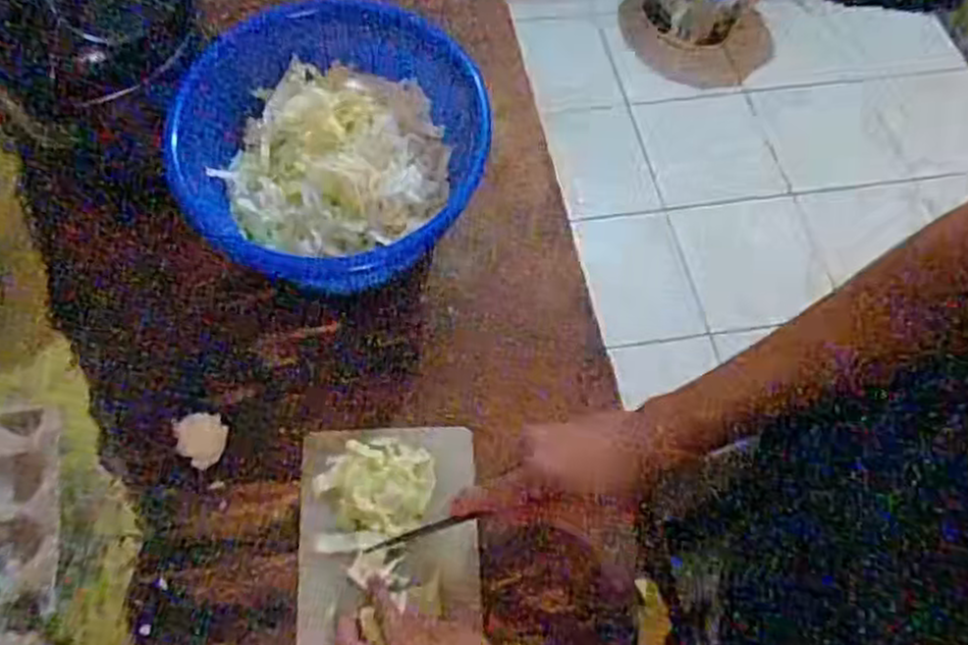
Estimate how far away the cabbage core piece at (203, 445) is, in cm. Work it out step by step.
Opposite edges: (200, 412), (200, 471)
Actual size ≈ 5.2 cm
Size in pixels = 471 - 412 = 59 px
Focal length ≈ 760 px
Distance from the camera = focal length * actual size / size in pixels = 760 * 5.2 / 59 = 67.0 cm
